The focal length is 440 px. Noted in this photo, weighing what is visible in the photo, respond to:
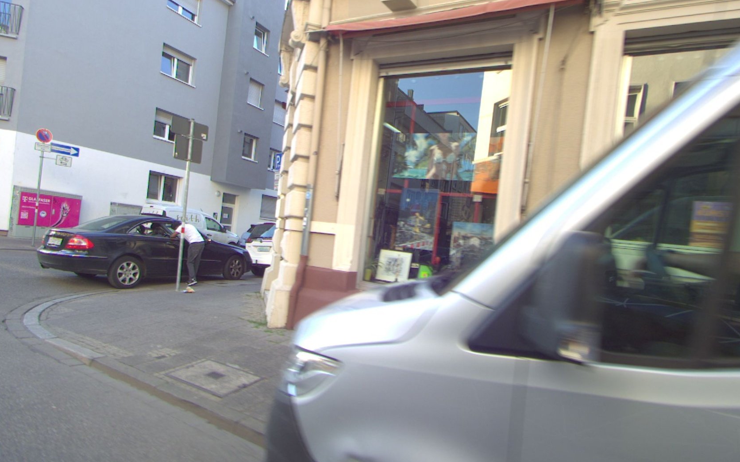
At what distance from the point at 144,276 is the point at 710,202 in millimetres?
9332

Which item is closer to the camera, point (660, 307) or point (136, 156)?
point (660, 307)

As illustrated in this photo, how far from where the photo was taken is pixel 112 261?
7.98m

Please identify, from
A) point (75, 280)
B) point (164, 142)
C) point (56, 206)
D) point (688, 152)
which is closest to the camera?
point (688, 152)

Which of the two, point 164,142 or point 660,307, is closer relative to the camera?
point 660,307

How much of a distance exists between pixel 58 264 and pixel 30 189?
30.7ft

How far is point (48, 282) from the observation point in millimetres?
8045

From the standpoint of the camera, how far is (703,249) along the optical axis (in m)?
1.27

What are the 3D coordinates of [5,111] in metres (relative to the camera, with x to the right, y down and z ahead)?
(-12.01, -3.76, 14.00)

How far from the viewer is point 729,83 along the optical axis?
1.17m

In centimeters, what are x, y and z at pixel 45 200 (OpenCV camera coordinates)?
(-1121, -102, 1464)

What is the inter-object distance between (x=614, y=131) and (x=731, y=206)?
13.7 inches

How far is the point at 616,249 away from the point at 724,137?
350 millimetres

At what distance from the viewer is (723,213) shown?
114 centimetres

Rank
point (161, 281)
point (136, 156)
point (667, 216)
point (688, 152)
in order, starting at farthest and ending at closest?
point (136, 156) → point (161, 281) → point (667, 216) → point (688, 152)

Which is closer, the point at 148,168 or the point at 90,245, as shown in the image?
the point at 90,245

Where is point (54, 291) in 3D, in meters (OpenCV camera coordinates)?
(-5.55, 1.02, 7.40)

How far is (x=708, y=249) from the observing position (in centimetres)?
126

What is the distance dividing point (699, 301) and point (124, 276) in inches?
358

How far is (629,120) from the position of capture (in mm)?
1312

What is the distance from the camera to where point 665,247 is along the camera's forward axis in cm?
113

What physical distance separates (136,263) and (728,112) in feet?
30.0

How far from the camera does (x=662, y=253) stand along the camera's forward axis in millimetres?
1214
